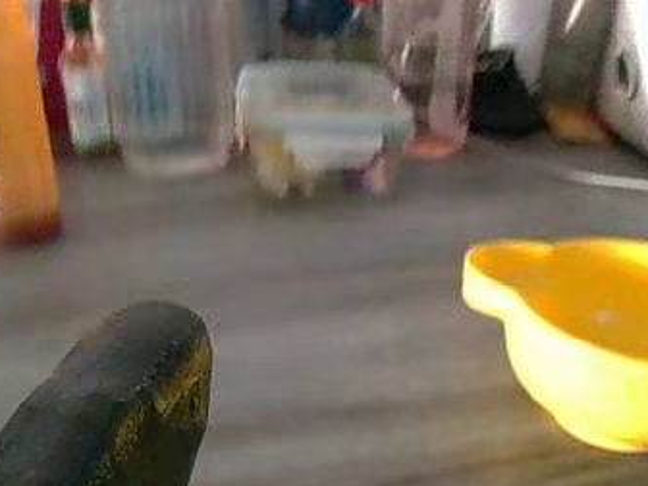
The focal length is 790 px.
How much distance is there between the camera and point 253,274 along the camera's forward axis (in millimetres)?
425

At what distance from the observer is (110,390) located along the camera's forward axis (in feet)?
0.26

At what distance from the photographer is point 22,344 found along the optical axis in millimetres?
360

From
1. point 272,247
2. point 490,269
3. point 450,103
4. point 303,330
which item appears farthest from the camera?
point 450,103

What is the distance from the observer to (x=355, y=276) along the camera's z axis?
42.5cm

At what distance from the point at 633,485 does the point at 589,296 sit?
85 millimetres

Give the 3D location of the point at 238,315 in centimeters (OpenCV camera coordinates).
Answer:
(-4.1, 3.5, 38.3)

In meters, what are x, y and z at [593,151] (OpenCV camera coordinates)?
(0.227, -0.078, 0.646)

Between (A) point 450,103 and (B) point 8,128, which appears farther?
(A) point 450,103

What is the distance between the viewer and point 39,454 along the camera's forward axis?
2.73 inches

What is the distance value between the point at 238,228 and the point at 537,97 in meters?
0.36

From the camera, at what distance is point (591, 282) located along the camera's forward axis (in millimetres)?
328

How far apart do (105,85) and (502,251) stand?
1.102 feet

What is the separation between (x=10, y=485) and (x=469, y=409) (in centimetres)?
26.7

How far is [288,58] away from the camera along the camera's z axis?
723 millimetres

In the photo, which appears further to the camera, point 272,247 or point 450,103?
point 450,103

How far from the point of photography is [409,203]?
20.74 inches

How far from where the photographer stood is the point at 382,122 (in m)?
0.49

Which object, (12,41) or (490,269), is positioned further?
(12,41)

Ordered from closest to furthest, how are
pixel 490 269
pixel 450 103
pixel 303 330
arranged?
1. pixel 490 269
2. pixel 303 330
3. pixel 450 103

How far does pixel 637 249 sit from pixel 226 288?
0.20 metres

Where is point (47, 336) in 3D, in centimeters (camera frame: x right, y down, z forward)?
(-12.5, 4.3, 36.6)

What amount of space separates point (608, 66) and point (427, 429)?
1.478 ft
